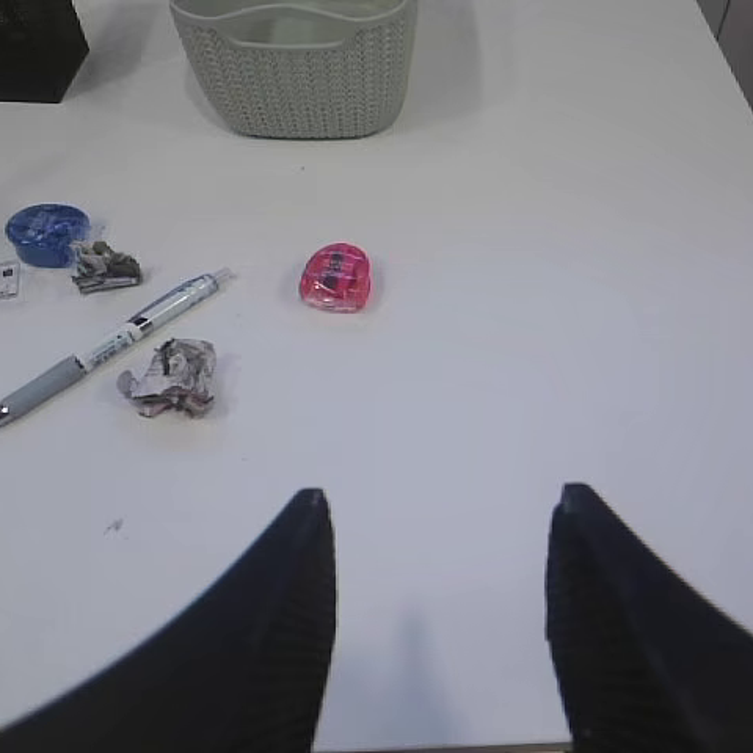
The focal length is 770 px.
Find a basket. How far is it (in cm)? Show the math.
Pixel: (305, 69)
Endpoints: (193, 69), (408, 69)
Apparent size = 408 − 193 = 215 px
Real size ≈ 13.5 cm
Depth = focal length × real size / apparent size = 770 × 13.5 / 215 = 48.3 cm
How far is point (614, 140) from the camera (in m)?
0.53
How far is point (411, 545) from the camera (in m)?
0.35
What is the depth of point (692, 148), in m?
0.53
